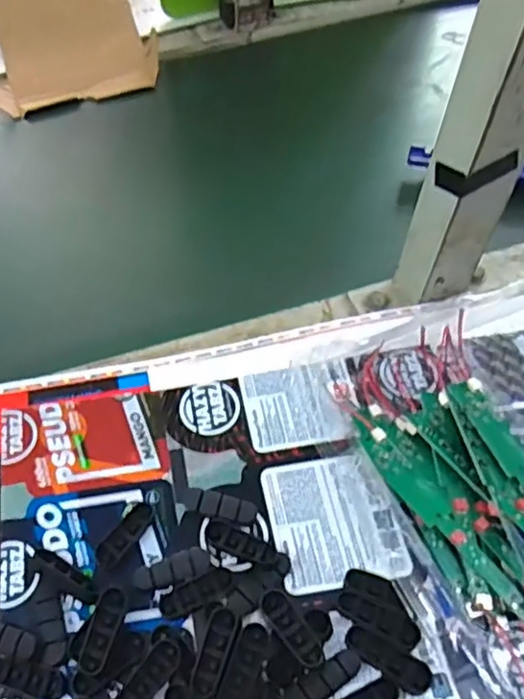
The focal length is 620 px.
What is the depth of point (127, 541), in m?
0.388
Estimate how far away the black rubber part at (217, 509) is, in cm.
39.8
